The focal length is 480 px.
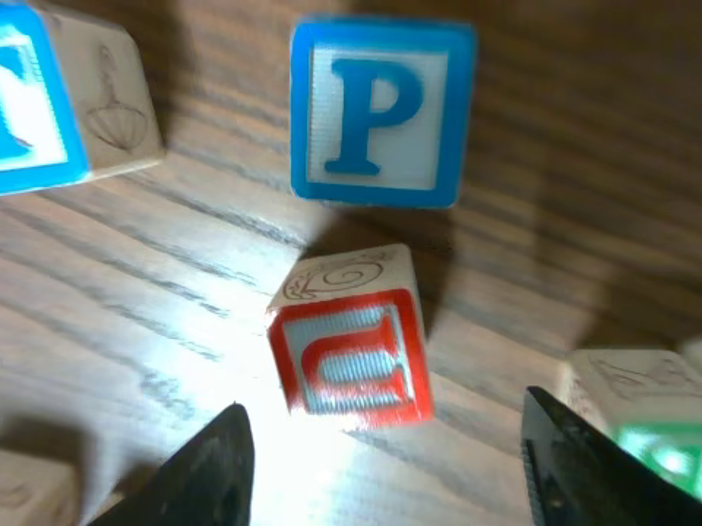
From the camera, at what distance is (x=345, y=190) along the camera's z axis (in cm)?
8.4

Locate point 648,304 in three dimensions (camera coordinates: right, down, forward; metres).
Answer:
(0.076, 0.011, 0.116)

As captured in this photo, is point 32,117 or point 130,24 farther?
point 130,24

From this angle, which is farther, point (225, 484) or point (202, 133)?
point (202, 133)

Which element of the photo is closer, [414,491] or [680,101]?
[680,101]

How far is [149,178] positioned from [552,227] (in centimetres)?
9.9

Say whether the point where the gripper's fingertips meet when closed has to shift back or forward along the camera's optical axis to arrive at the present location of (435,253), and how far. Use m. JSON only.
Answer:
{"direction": "forward", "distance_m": 0.023}

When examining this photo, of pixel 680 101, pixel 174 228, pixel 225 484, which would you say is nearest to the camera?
pixel 225 484

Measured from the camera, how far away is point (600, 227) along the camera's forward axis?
0.366 feet

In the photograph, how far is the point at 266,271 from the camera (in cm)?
12.3

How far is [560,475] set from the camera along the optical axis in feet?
0.242

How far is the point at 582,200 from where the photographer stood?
110mm

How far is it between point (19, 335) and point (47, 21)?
9.2 centimetres

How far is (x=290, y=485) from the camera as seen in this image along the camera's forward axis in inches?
5.71

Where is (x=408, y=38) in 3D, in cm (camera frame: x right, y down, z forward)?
(0.9, -3.6, 7.6)

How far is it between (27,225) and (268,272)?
0.209 ft

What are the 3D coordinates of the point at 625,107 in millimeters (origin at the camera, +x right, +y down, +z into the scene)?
(61, -35, 103)

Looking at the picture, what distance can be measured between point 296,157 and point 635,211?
8.2cm

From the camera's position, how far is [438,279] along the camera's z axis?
120 mm

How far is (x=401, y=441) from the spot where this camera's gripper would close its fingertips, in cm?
4.6

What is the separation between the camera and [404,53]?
0.076 meters

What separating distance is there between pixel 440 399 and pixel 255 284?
6.0 centimetres

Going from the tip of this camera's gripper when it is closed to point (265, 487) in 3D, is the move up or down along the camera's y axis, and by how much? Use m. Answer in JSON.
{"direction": "down", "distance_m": 0.034}

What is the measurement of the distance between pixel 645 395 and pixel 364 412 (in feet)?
0.203

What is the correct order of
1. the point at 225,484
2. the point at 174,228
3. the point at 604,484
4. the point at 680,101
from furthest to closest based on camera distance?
1. the point at 174,228
2. the point at 680,101
3. the point at 225,484
4. the point at 604,484

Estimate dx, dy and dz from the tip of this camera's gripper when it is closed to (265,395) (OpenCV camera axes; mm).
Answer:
(-28, 3, 41)

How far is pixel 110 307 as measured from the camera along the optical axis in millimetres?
131
